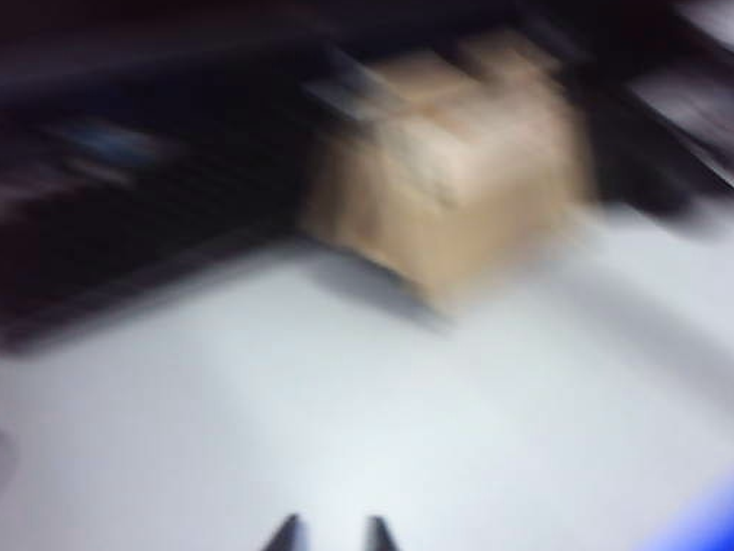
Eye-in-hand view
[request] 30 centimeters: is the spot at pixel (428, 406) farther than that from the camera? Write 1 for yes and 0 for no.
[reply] 1
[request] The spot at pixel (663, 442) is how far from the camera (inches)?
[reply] 15.0 inches.
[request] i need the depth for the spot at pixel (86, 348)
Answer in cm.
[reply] 43.9 centimeters.
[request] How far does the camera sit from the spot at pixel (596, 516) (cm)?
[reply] 34.2 centimeters.
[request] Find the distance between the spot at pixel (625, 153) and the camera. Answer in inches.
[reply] 26.4 inches.
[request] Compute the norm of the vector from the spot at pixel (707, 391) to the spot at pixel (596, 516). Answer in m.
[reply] 0.132 meters.
